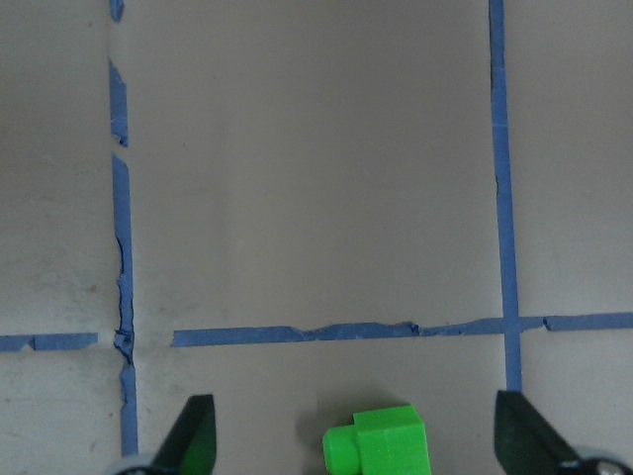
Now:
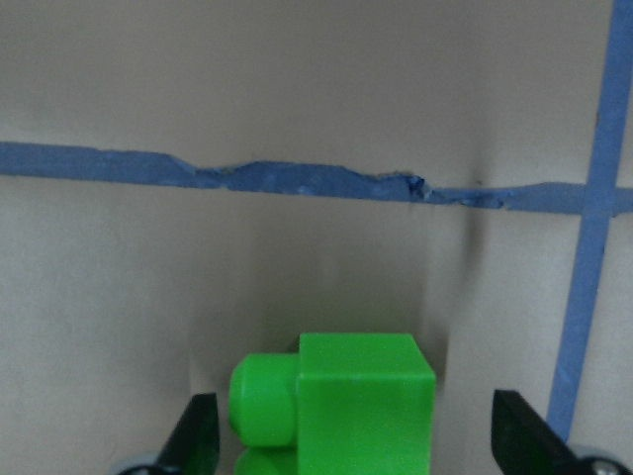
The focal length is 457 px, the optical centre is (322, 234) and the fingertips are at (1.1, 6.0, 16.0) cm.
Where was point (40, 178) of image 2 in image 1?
[226, 345]
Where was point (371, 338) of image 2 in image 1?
[395, 410]
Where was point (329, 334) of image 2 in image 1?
[372, 412]
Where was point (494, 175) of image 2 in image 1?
[454, 318]
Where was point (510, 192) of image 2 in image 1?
[464, 326]
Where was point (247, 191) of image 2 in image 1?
[329, 340]
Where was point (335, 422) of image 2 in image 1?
[381, 456]
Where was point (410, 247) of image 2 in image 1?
[415, 360]
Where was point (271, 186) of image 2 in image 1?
[341, 336]
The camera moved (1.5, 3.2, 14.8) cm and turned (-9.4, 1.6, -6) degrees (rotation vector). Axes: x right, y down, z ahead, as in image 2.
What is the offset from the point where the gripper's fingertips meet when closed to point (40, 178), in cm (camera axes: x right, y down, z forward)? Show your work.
Same point in image 1: (226, 345)
Lens distortion: small
Without the rotation = (226, 345) rotated by (9.4, -1.6, 6) degrees = (208, 258)
Disparity in x = 208 - 40 = 168 px
Pixels from centre = 208 - 322 = -114 px
Depth = (focal length * move right - pixels from centre * move ahead) / disparity = (457 * 1.5 - (-114) * 14.8) / 168 = (685.5 - (-1687.2)) / 168 = 2372.7 / 168 = 14.1 cm
Right of the camera = (x - centre x) * depth / focal length = (40 - 322) * 14.1 / 457 = -8.7 cm
Down from the camera = (y - centre y) * depth / focal length = (178 - 234) * 14.1 / 457 = -1.7 cm
Offset = (right, down, depth) - fingertips = (-8.7, -1.7, 14.1) - (1.1, 6.0, 16.0) = (-9.8, -7.7, -1.9) cm
Would closing now pinch that exact spot? no
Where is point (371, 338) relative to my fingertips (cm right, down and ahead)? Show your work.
Same point in image 1: (395, 410)
Lens distortion: small
Without the rotation = (395, 410) rotated by (9.4, -1.6, 6) degrees = (365, 334)
Disparity in x = 365 - 371 = -6 px, too small to triangulate
Depth by eye: about 14.4 cm
Right of the camera = (x - centre x) * depth / focal length = (371 - 322) * 14.4 / 457 = 1.5 cm
Down from the camera = (y - centre y) * depth / focal length = (338 - 234) * 14.4 / 457 = 3.3 cm
Offset = (right, down, depth) - fingertips = (1.5, 3.3, 14.4) - (1.1, 6.0, 16.0) = (0.4, -2.7, -1.6) cm
Would closing now pinch that exact spot? no
